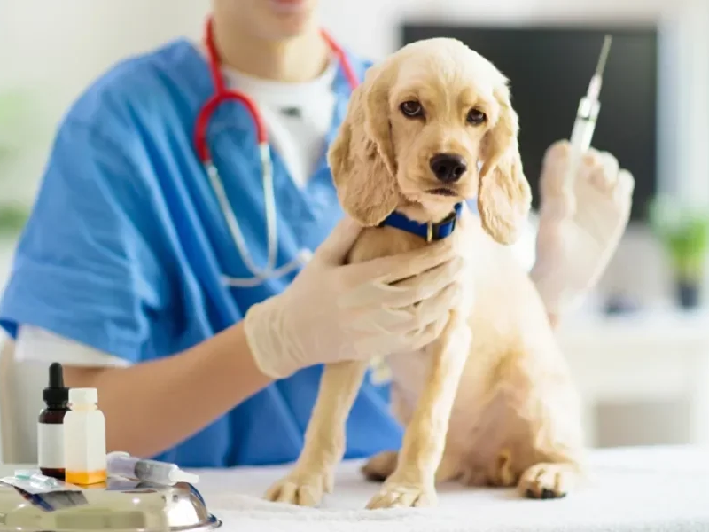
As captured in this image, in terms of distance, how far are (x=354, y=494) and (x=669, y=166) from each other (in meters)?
2.60

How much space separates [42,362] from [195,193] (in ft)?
0.88

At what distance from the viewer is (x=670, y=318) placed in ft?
10.0

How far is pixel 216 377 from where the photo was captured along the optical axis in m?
1.08

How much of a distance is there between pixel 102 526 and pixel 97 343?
42 cm

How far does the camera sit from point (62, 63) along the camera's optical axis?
10.7 ft

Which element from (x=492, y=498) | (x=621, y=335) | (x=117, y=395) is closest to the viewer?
(x=492, y=498)

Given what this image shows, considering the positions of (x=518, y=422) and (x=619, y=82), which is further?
(x=619, y=82)

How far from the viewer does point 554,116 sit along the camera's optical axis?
10.0ft

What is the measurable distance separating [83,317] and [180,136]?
26cm

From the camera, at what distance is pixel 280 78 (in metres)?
1.31

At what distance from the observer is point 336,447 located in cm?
91

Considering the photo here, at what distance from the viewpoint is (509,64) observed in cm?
305

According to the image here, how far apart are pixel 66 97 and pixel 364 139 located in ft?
8.57

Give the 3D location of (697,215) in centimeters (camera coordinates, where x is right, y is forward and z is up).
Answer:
(103, 308, 15)

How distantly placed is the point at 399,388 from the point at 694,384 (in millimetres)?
2224

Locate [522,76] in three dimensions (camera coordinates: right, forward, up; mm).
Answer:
(502, 3061, 566)

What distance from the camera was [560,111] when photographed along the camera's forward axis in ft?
10.1

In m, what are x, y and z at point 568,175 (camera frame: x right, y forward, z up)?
(0.23, 1.12, 0.10)

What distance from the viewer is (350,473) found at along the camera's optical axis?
107 cm

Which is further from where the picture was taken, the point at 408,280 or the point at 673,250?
the point at 673,250

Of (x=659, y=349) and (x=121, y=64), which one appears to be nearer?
(x=121, y=64)

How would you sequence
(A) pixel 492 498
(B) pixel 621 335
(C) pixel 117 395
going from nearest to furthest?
(A) pixel 492 498 → (C) pixel 117 395 → (B) pixel 621 335
